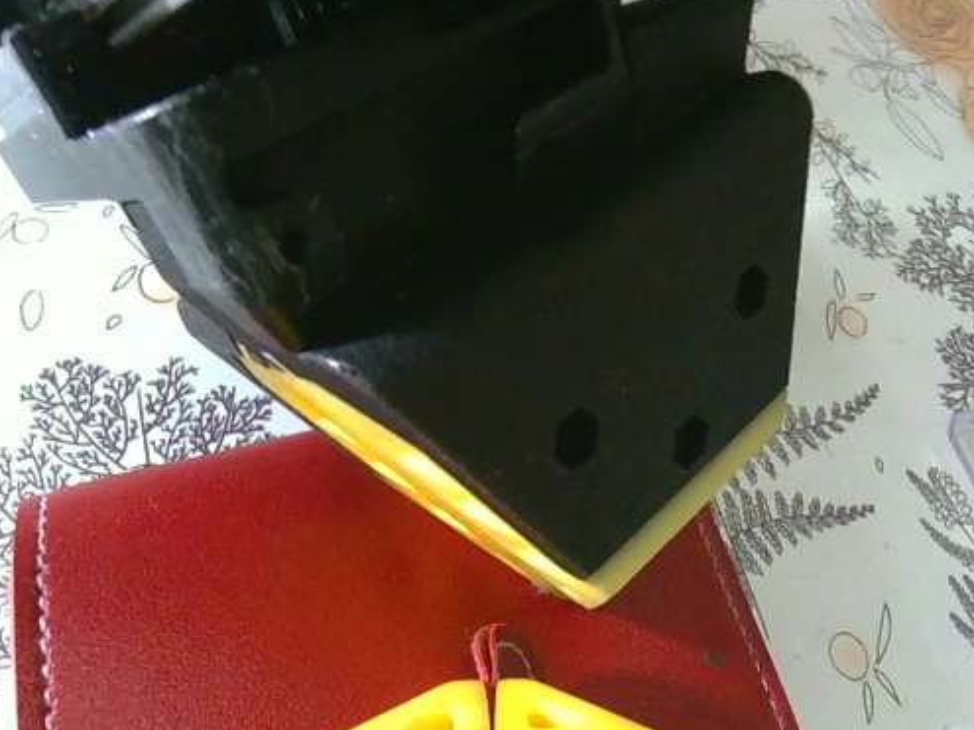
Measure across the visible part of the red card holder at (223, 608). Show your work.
Actual size ~ 10.2 cm
Edges: (18, 694), (743, 593)
Size in the image = sqrt((743 - 18)**2 + (694 - 593)**2) = 732 px
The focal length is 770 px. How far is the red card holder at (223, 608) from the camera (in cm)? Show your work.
Distance = focal length * actual size / size in the image = 770 * 10.2 / 732 = 10.7 cm
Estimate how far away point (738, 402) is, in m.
0.09
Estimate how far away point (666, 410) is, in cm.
7.8
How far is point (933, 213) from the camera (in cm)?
18.8
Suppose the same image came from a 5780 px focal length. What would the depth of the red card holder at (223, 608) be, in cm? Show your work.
Distance = focal length * actual size / size in the image = 5780 * 10.2 / 732 = 80.5 cm
